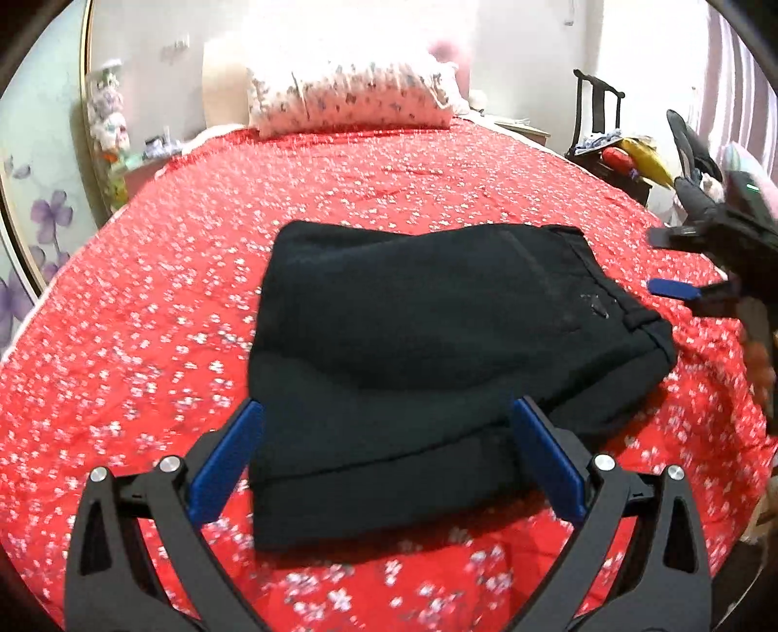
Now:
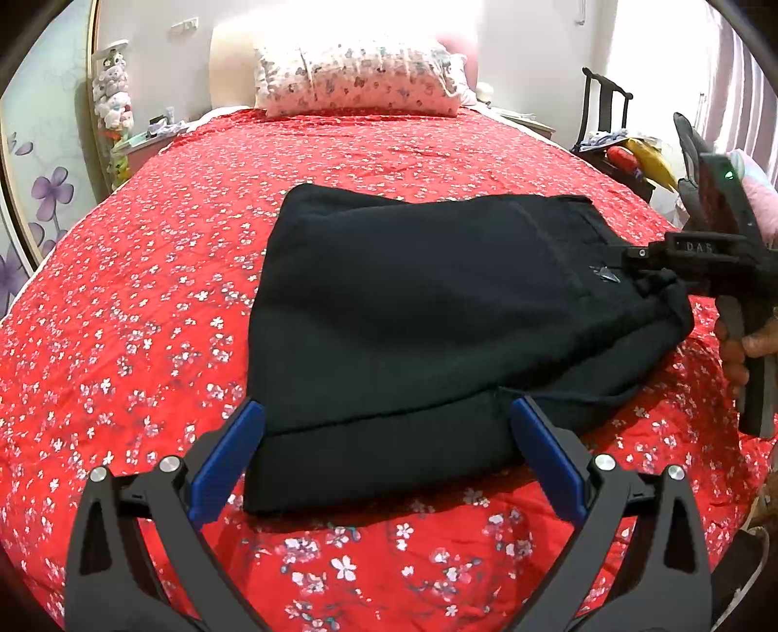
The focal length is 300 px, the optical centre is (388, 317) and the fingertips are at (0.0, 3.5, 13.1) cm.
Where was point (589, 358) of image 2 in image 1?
[578, 393]
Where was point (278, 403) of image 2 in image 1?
[275, 450]
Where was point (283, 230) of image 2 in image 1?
[273, 275]
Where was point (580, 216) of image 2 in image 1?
[571, 249]
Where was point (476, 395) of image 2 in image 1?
[466, 438]
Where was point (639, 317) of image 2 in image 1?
[627, 350]
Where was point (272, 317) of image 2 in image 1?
[268, 363]
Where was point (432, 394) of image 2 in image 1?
[423, 439]
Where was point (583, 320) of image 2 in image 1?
[573, 356]
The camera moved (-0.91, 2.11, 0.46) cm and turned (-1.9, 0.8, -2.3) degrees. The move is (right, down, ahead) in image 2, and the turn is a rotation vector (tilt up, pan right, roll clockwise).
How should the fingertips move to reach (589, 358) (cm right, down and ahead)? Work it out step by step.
Same point in image 1: (578, 393)
Lens distortion: too large to triangulate
Estimated depth ≈ 13.6 cm
Right of the camera ≈ 10.9 cm
Down from the camera ≈ 2.2 cm
From the fingertips = (right, down, depth) − fingertips = (10.9, 2.2, 13.6) − (0.0, 3.5, 13.1) = (10.9, -1.3, 0.5) cm
Is that point where the fingertips would close? no
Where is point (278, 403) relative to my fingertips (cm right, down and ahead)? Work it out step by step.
Same point in image 1: (275, 450)
Lens distortion: too large to triangulate
Estimated depth ≈ 11.6 cm
Right of the camera ≈ -4.6 cm
Down from the camera ≈ 3.6 cm
From the fingertips = (right, down, depth) − fingertips = (-4.6, 3.6, 11.6) − (0.0, 3.5, 13.1) = (-4.6, 0.1, -1.5) cm
Is that point where the fingertips would close? maybe
